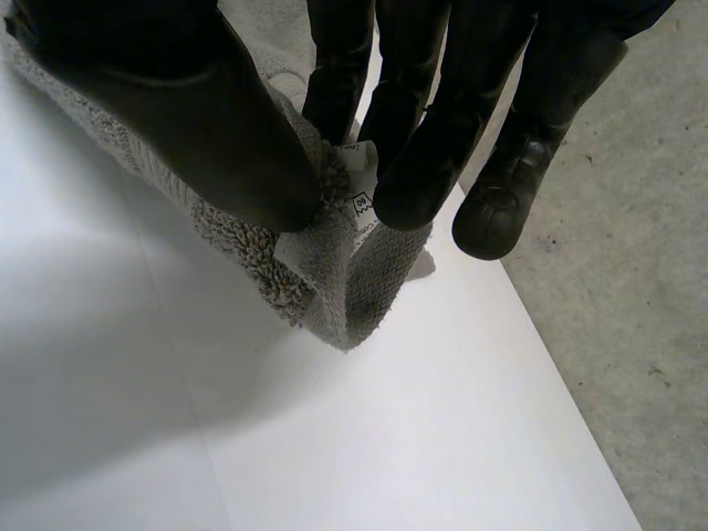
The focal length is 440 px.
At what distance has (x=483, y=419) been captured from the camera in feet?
1.20

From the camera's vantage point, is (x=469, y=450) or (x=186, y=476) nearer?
(x=186, y=476)

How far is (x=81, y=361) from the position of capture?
15.7 cm

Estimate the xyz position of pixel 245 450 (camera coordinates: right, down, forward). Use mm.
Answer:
(-45, 82, 188)

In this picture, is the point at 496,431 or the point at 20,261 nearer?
the point at 20,261

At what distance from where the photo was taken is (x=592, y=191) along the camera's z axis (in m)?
0.57

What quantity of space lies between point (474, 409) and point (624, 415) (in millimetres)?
330

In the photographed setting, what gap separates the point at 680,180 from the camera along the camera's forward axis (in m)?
0.52

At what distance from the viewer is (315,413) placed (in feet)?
0.75

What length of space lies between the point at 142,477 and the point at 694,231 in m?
0.61

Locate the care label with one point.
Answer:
(356, 181)

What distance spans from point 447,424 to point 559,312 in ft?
1.18

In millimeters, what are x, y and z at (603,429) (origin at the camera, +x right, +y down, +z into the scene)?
(336, 223, 574)

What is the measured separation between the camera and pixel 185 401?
0.18 m

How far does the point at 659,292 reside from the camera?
532 mm

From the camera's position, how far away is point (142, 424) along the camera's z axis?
162 millimetres

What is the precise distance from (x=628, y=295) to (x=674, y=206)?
0.394 feet

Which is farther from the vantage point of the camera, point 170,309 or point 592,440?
point 592,440
